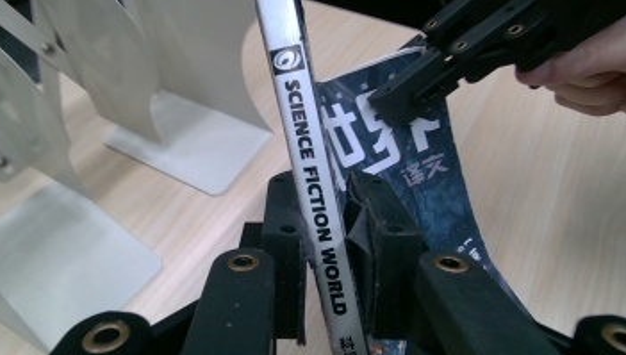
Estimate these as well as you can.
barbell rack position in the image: not in the image
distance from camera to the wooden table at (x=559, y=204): 30.8 centimetres
